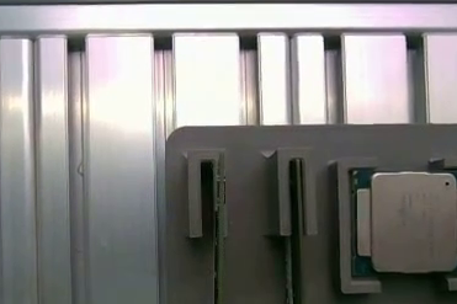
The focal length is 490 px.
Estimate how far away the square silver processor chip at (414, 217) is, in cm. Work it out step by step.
Real size ≈ 4.2 cm
Edges: (414, 172), (414, 272)
Apparent size = 272 − 172 = 100 px
Distance = focal length × real size ÷ apparent size = 490 × 4.2 ÷ 100 = 20.6 cm
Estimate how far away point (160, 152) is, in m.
0.224
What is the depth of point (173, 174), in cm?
21.7
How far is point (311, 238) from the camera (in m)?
0.216
